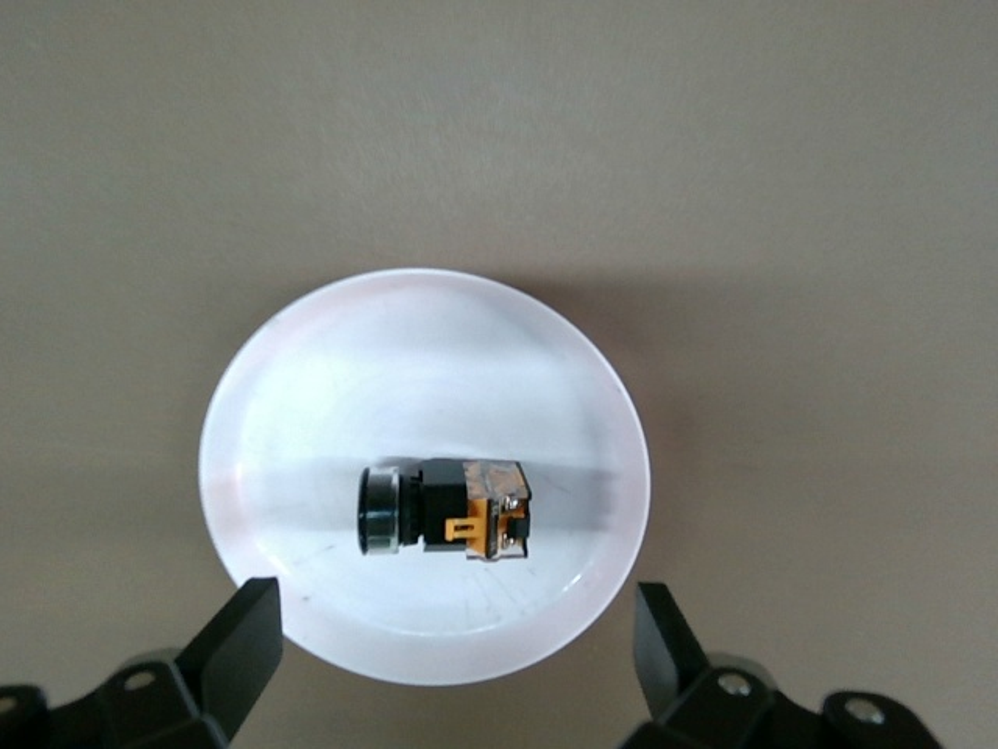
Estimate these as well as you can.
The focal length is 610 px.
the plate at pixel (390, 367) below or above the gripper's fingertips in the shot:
Above.
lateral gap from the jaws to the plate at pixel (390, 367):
Left by 3.5 centimeters.
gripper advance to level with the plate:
9.7 centimeters.
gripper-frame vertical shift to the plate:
Up by 5.3 centimeters.
